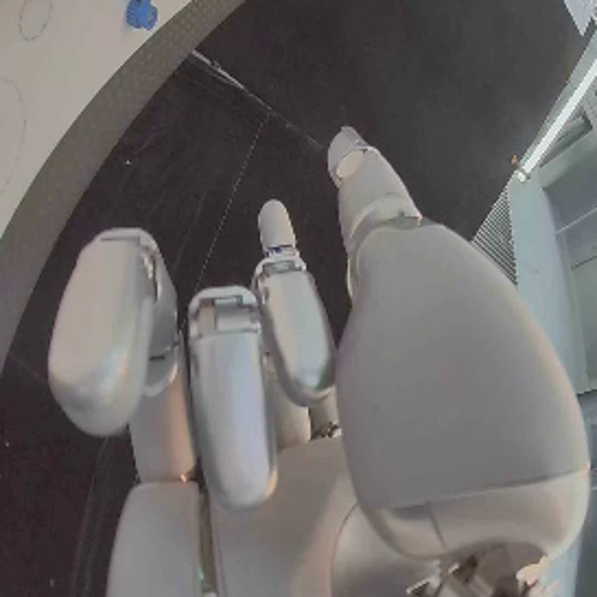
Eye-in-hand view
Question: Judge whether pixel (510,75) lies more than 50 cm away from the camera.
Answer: Yes

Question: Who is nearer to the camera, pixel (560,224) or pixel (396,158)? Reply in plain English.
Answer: pixel (396,158)

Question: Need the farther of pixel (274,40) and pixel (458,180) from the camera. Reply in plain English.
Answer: I'd go with pixel (458,180).

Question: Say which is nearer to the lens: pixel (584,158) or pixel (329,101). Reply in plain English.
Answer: I'd say pixel (329,101).

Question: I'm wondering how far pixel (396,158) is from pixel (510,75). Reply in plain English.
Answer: 51.3 cm or so.

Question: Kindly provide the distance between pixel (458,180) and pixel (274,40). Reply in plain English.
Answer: I get 80.2 cm.

